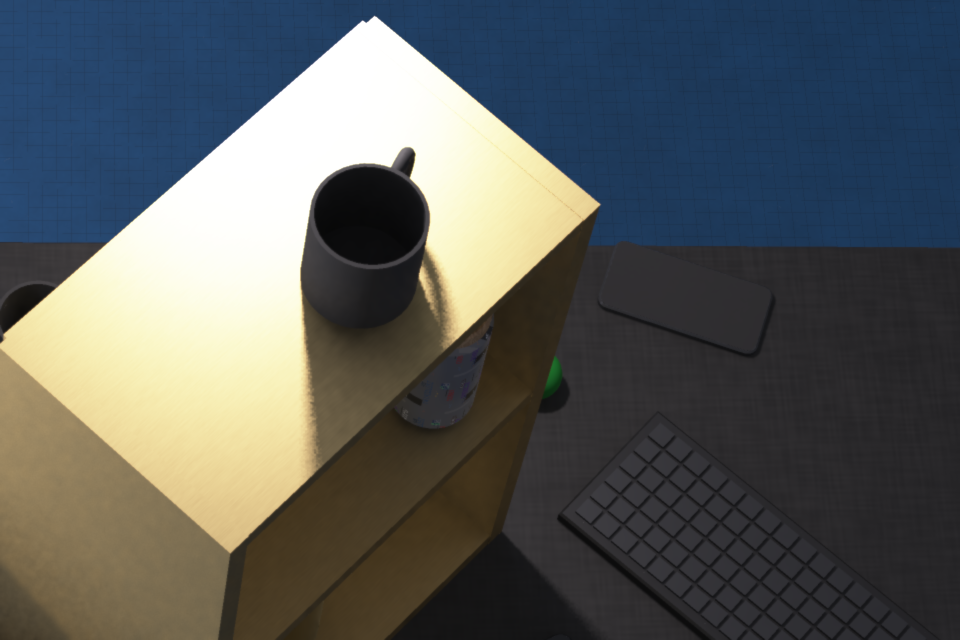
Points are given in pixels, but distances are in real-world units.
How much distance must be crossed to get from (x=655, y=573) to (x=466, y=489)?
6.73 inches

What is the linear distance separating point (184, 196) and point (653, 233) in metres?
1.766

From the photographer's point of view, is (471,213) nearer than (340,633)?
Yes

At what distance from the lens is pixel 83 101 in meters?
4.159

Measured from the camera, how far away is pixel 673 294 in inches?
121.04

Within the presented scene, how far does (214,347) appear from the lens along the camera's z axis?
2398 millimetres

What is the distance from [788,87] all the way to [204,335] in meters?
1.980

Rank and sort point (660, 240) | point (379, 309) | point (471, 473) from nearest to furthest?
1. point (379, 309)
2. point (471, 473)
3. point (660, 240)

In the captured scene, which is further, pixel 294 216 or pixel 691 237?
pixel 691 237

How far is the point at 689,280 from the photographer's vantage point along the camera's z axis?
3.083m

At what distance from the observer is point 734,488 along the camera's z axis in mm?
2986

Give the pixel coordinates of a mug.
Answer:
(365, 243)

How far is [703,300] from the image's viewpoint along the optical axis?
3.075 m

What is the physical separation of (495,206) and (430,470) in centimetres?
27.5

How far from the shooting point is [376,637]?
113.66 inches

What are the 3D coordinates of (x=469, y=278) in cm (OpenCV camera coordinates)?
(-0.7, -2.8, 244.4)

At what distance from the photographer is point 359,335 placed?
241.4 cm

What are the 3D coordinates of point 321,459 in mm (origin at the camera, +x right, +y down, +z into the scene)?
(-104, 91, 2369)
